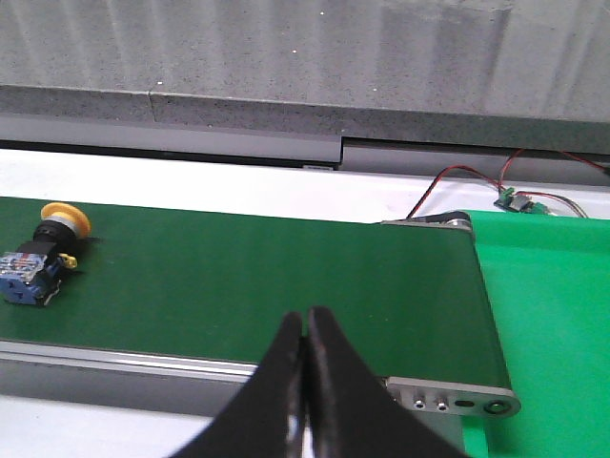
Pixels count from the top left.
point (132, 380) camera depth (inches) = 12.8
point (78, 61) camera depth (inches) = 23.9
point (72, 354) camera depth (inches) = 12.2
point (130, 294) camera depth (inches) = 13.5
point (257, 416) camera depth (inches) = 2.7
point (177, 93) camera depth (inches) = 21.3
